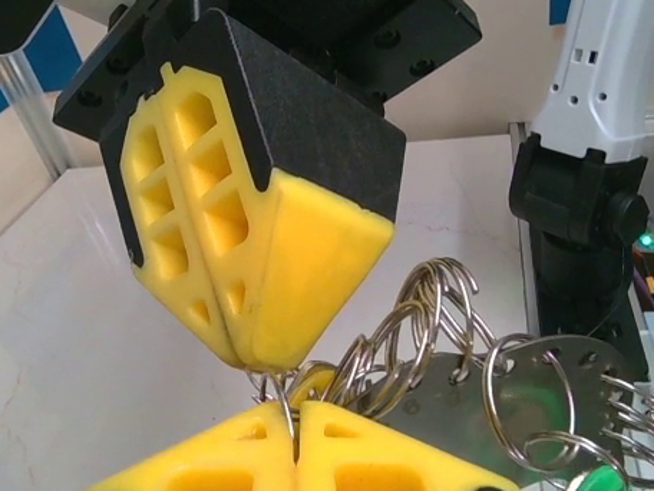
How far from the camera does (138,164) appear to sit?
5.01 inches

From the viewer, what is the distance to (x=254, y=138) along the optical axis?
4.08 inches

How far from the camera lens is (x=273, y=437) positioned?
79mm

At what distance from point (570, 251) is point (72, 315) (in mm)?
506

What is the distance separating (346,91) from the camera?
13.9cm

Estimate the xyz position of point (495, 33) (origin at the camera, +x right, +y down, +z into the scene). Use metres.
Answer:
(0.202, -0.255, 0.680)

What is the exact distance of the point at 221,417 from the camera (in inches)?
18.62

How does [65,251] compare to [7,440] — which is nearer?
[7,440]

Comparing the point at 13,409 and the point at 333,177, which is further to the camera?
the point at 13,409

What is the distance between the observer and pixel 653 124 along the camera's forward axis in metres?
0.678

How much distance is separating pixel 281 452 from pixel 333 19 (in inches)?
4.02

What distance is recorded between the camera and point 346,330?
1.709 ft

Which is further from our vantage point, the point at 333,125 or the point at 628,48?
the point at 628,48

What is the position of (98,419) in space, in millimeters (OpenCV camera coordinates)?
(-203, 155, 493)

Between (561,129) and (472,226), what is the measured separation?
0.206 m

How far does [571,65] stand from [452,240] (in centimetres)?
23.5

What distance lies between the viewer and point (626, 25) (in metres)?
0.361

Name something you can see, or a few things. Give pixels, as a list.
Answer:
- keyring [488,402]
